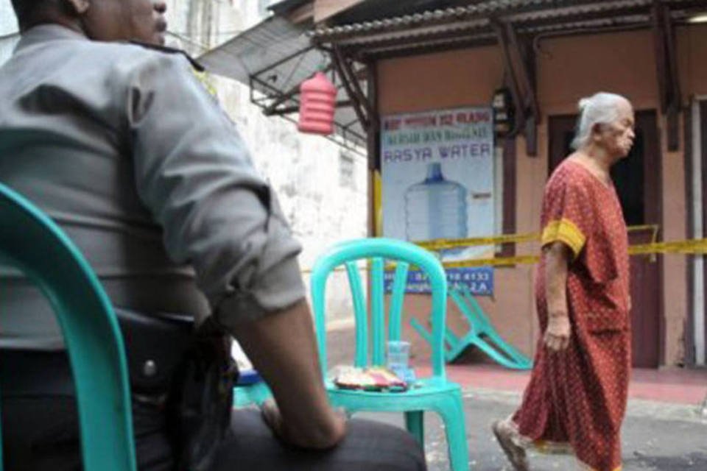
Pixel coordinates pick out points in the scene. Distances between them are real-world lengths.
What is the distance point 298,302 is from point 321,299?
6.20ft

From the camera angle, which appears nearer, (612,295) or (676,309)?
(612,295)

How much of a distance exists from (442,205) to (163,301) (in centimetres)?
674

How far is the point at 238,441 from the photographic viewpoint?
1312 millimetres

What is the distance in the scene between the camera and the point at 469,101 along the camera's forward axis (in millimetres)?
7719

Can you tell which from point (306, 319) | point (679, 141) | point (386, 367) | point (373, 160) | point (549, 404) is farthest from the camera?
point (373, 160)

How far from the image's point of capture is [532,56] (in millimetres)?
7371

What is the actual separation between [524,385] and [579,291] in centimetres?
314

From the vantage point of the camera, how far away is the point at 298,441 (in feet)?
4.01

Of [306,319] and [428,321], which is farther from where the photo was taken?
[428,321]

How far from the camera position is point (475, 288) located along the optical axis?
7660 mm

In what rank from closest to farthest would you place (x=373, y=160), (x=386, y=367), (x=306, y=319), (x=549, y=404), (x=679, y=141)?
(x=306, y=319), (x=386, y=367), (x=549, y=404), (x=679, y=141), (x=373, y=160)

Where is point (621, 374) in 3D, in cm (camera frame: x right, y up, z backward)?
(105, -55, -332)

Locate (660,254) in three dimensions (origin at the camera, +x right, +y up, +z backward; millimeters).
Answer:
(2544, -155, -6980)

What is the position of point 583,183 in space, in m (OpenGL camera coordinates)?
(0.90, 0.20, -3.28)

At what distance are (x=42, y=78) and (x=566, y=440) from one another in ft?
9.86

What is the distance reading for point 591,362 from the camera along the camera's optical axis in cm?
328

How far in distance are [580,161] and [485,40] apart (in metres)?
4.39

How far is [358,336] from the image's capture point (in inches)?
132

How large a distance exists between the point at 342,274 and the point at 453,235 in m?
8.59

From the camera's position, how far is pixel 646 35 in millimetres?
7020

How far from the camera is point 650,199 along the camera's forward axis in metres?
7.06

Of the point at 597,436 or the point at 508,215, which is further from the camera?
the point at 508,215
